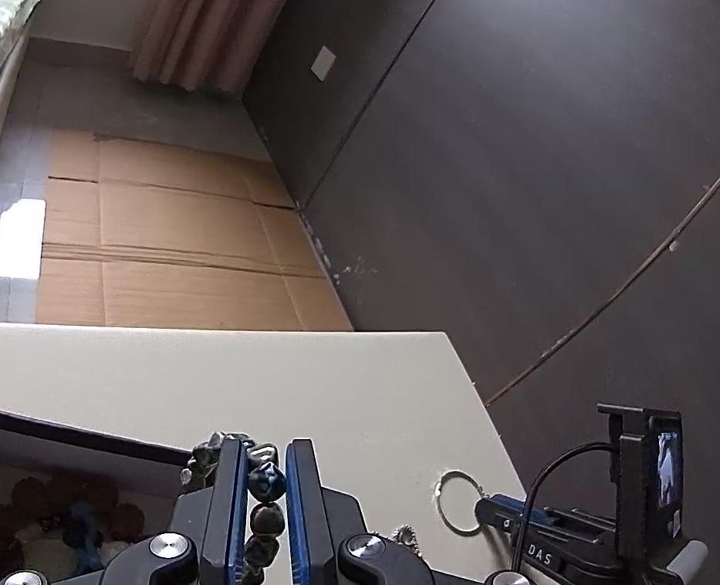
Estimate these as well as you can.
Query: For the log: distance between the point at [294, 192] and the point at [57, 131]?
A: 125.8 centimetres
B: 68.4 centimetres
C: 231.2 centimetres
D: 425.1 centimetres
Result: B: 68.4 centimetres
Query: how far apart the point at [582, 377] and the point at [115, 24]
A: 91.6 centimetres
B: 161.0 centimetres
Result: B: 161.0 centimetres
Query: Kindly provide the distance between the point at [345, 229] and the point at [319, 165].
A: 4.7 centimetres
B: 22.1 centimetres
C: 10.2 centimetres
D: 47.8 centimetres
Result: B: 22.1 centimetres
Query: Depth of the point at [319, 165] from the viewer?
A: 123.8 centimetres
B: 25.5 centimetres
C: 73.1 centimetres
D: 43.2 centimetres
Result: A: 123.8 centimetres
